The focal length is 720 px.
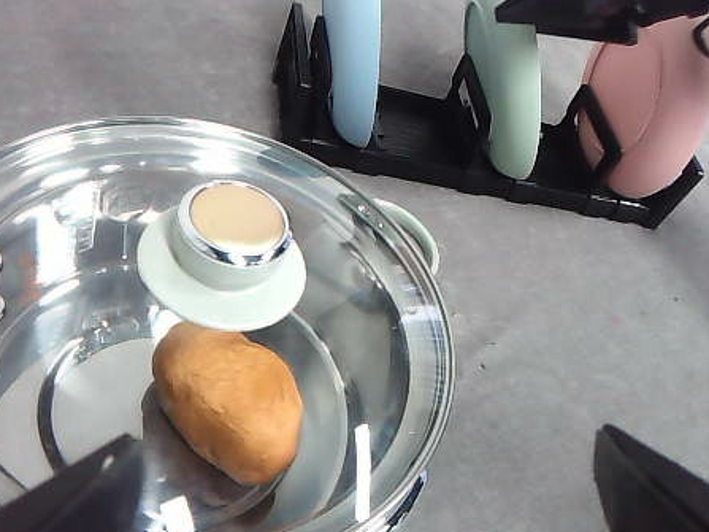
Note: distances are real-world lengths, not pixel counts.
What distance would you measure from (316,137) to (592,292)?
11.27 inches

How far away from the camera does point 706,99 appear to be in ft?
1.964

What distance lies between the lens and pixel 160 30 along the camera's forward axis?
69.6 cm

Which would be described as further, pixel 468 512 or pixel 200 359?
pixel 468 512

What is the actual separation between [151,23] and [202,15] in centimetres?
5.8

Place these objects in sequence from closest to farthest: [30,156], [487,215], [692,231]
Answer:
[30,156] < [487,215] < [692,231]

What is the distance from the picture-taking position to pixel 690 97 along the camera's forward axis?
1.968 feet

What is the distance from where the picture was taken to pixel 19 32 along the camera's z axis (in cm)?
62.9

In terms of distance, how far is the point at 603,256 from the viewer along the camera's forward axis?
69.2cm

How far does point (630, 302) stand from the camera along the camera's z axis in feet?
2.166

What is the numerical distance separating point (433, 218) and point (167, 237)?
37.6 centimetres

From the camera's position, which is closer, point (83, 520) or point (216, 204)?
point (83, 520)

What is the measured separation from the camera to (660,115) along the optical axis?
2.043 feet

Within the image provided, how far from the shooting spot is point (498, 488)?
1.585ft

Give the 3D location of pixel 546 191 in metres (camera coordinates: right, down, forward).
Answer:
(0.188, -0.073, 0.699)

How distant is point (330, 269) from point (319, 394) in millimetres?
79

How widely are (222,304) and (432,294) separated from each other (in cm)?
13.1

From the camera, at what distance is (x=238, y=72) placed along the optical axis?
693 mm

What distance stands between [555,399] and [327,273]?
234 millimetres

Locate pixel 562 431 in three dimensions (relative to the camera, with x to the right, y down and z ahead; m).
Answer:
(0.156, 0.124, 0.534)

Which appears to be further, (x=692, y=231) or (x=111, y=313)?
(x=692, y=231)

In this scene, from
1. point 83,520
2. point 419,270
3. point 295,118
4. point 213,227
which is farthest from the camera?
point 295,118

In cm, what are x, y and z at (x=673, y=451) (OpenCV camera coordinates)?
(24.9, 14.5, 55.6)
